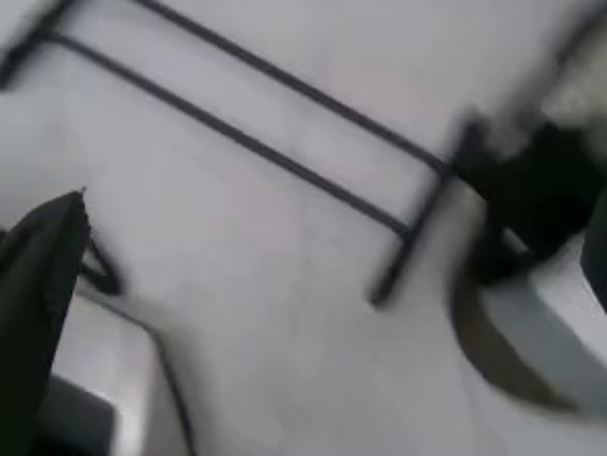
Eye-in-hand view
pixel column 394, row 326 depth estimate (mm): 1081
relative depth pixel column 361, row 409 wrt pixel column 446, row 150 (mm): -172
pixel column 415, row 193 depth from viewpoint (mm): 1164
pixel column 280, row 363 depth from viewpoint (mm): 1030
